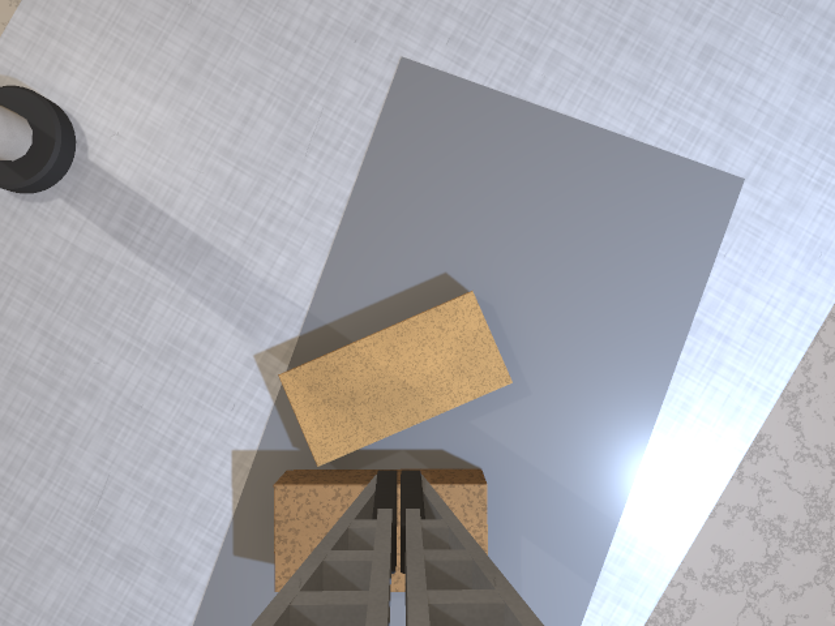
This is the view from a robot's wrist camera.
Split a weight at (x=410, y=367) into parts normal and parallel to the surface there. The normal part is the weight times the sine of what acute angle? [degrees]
90°.
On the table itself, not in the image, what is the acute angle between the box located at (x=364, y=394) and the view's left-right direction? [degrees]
23°.
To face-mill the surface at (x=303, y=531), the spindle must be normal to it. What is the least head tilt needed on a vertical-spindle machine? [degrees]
0°.
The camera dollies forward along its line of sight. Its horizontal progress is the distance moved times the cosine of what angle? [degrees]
89°.
